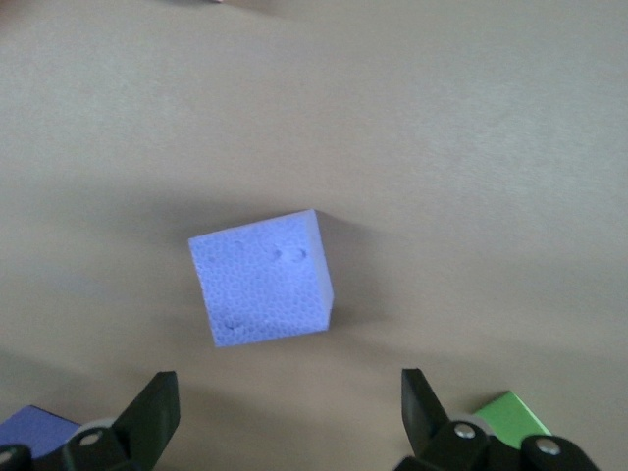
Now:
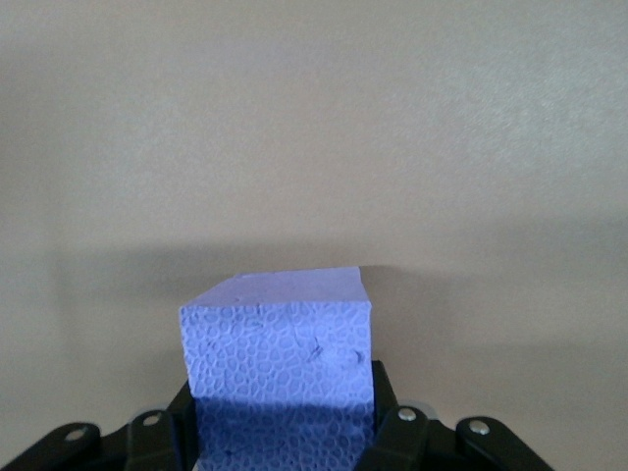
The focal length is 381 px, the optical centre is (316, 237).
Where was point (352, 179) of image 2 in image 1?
[103, 252]
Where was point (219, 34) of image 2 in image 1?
[23, 126]
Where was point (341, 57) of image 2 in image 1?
[106, 167]
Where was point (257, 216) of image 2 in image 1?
[34, 261]
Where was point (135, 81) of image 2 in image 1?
out of view
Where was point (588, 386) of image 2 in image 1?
[239, 427]
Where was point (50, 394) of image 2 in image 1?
out of view
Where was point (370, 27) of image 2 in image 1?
[127, 152]
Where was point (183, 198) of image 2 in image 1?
out of view
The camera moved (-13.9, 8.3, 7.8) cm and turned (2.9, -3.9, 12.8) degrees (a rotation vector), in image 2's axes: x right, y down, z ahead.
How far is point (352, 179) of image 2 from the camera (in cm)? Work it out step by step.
Same point in image 1: (103, 252)
Lens distortion: small
Without the rotation = (103, 252) rotated by (-2.9, 3.9, -12.8) degrees = (145, 313)
Shift in x = 145 - 352 = -207 px
Pixels from centre = 145 - 316 = -171 px
Depth = (focal length * move right - pixels from centre * move ahead) / shift = (381 * (-13.9) - (-171) * 7.8) / (-207) = (-5295.9 - (-1333.8)) / (-207) = -3962.1 / (-207) = 19.1 cm
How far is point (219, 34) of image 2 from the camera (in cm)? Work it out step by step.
Same point in image 1: (23, 126)
Lens distortion: small
Without the rotation = (23, 126) rotated by (-2.9, 3.9, -12.8) degrees = (51, 212)
Shift in y = 212 - 34 = 178 px
Pixels from centre = 212 - 237 = -25 px
Depth = (focal length * move down - pixels from centre * move ahead) / shift = (381 * 8.3 - (-25) * 7.8) / 178 = (3162.3 - (-195)) / 178 = 3357.3 / 178 = 18.9 cm
